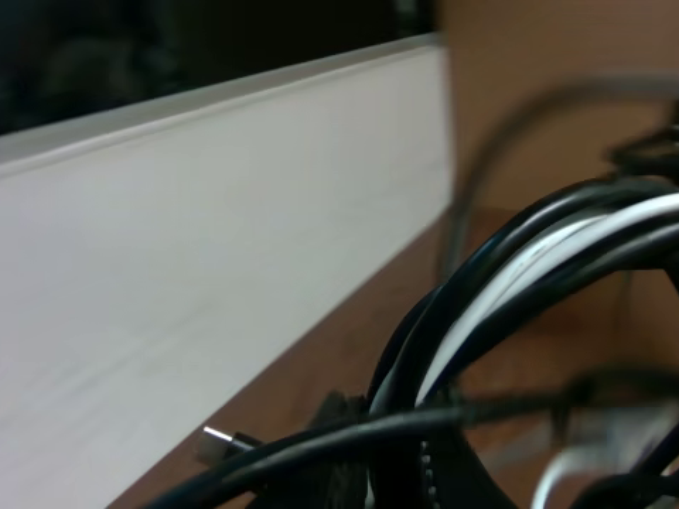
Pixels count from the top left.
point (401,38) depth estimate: 94 centimeters
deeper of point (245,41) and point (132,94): point (245,41)
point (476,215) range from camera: 103 centimeters
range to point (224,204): 58 centimeters
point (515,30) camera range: 84 centimeters
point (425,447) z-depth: 7 centimeters
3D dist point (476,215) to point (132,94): 73 centimeters
